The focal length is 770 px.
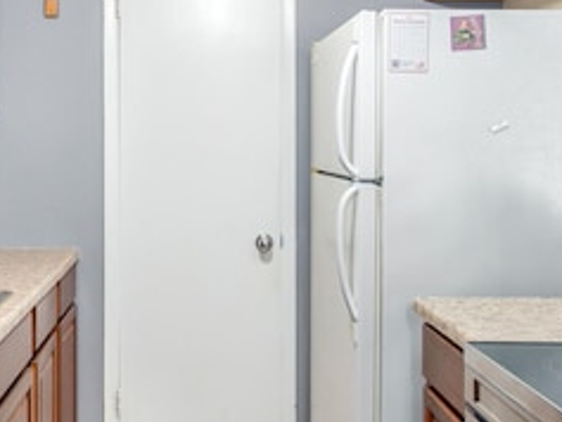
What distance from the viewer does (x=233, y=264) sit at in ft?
9.58

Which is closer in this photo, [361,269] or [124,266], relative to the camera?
[361,269]

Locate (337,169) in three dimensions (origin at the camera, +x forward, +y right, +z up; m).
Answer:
(2.28, 0.16, 0.12)

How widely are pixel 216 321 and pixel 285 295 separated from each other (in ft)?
0.91

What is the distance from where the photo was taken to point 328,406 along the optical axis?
2501 mm

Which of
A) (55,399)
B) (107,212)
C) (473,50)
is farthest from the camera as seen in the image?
(107,212)

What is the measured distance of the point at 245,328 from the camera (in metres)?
2.94

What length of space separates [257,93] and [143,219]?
0.64 meters

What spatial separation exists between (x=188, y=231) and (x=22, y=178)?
2.17 feet

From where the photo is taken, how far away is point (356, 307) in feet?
6.84

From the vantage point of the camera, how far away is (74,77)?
9.20 ft

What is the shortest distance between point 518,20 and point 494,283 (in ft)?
2.22

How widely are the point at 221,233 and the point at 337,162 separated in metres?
0.78

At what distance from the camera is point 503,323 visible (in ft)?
5.80

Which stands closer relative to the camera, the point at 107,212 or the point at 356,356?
the point at 356,356

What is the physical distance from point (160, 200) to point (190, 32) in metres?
0.65

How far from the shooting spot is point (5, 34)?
2.76m

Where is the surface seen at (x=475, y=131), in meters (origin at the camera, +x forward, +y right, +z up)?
(2.03, 0.48, 0.21)

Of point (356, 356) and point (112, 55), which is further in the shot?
point (112, 55)

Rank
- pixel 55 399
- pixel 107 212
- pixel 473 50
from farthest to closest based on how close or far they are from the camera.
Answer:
pixel 107 212 > pixel 55 399 > pixel 473 50

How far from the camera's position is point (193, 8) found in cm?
283

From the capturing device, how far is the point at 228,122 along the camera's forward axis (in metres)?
2.87

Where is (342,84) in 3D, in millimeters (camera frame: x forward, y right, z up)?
(2096, 160, 345)
